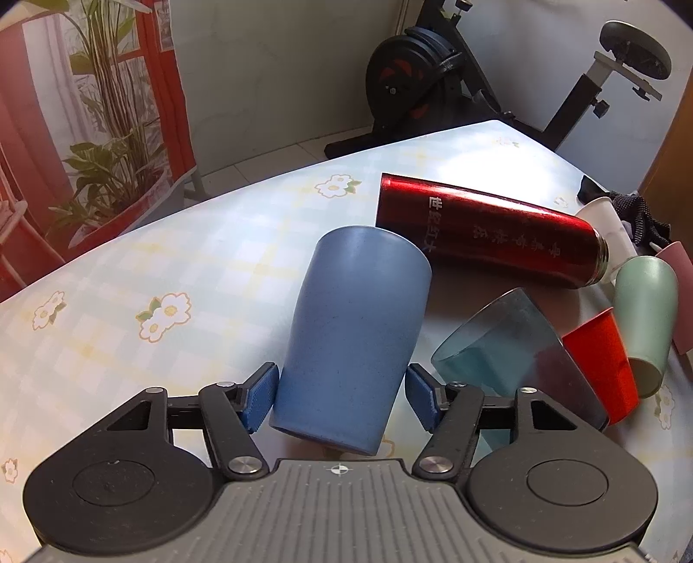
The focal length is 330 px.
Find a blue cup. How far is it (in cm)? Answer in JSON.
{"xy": [353, 333], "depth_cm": 13.0}
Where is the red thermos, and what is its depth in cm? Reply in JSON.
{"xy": [489, 234], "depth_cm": 20.3}
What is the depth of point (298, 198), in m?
0.295
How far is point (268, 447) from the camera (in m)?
0.160
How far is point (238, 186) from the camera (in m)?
1.114
